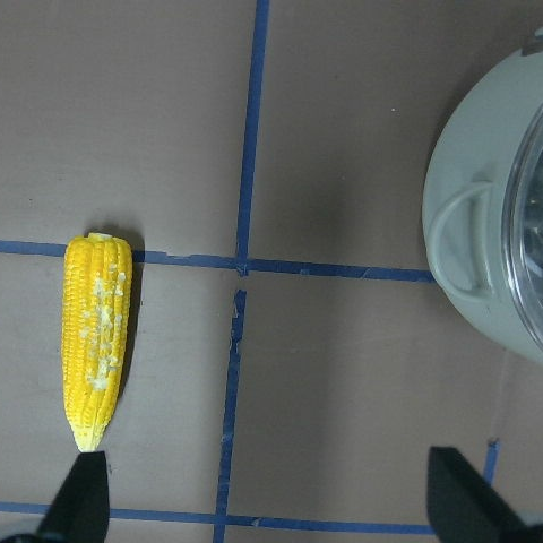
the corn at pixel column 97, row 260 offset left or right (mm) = left: 106
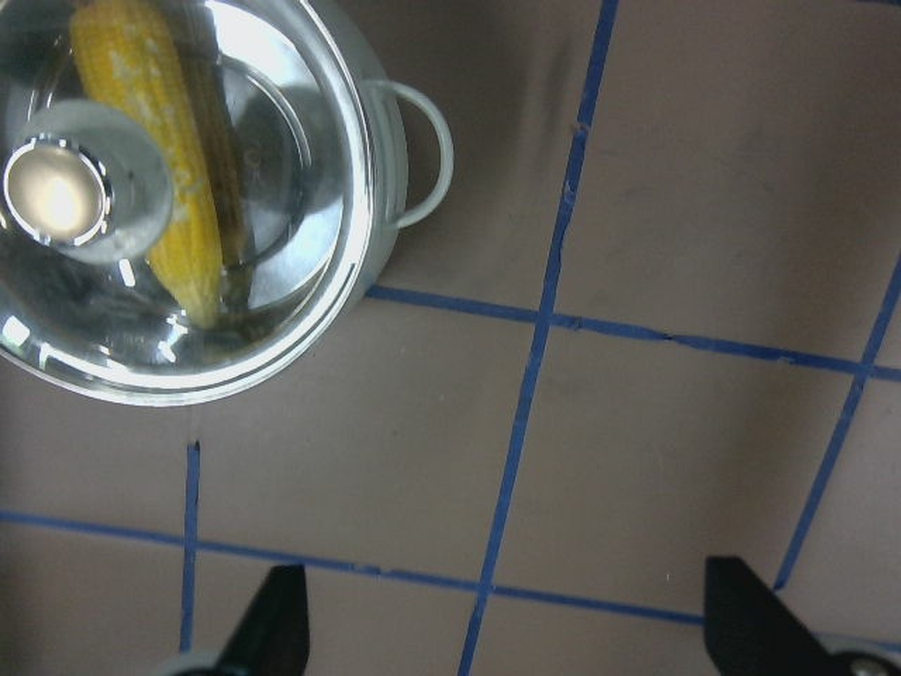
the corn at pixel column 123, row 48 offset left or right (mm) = left: 182
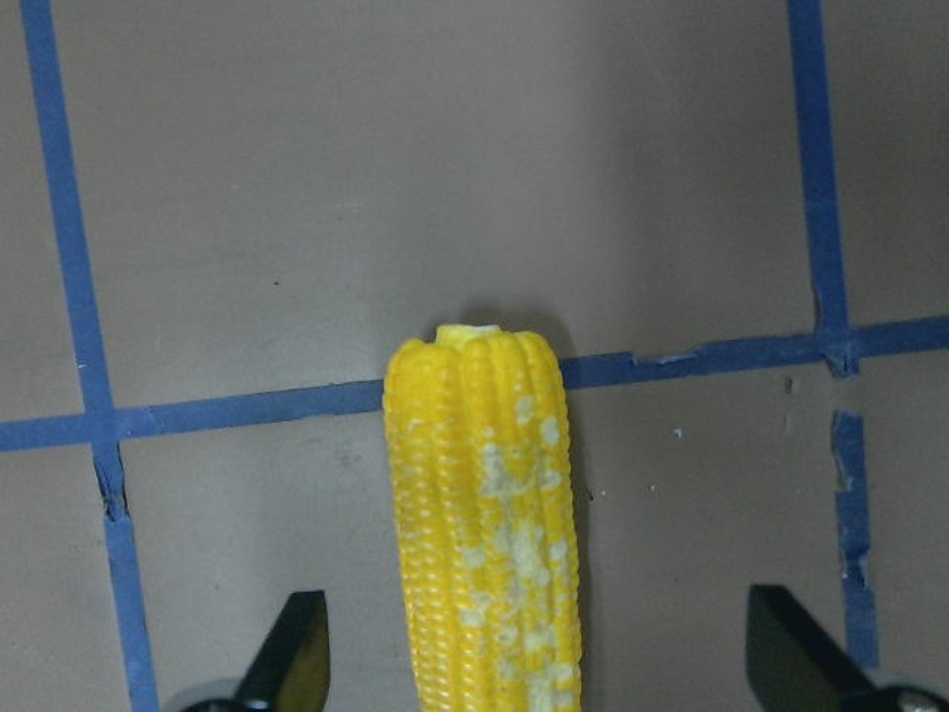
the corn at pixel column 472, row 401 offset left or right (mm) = left: 14
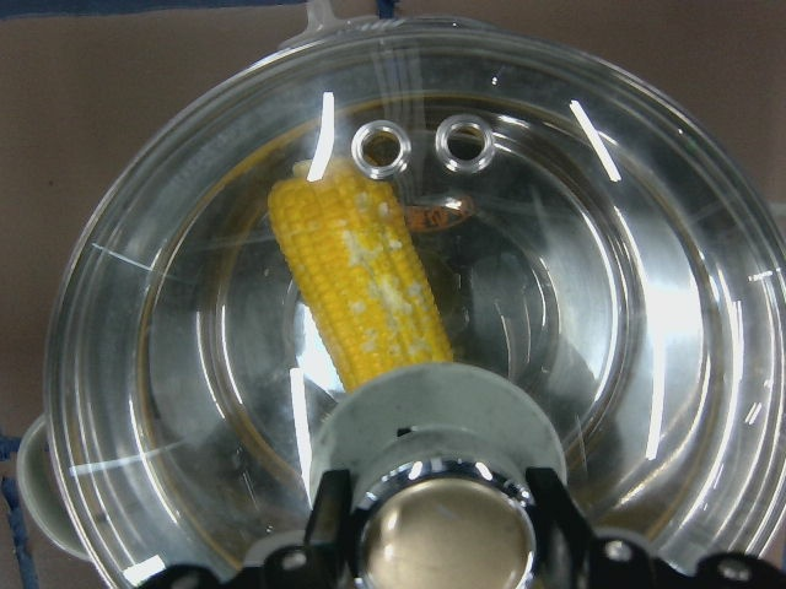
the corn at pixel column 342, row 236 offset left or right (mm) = left: 32
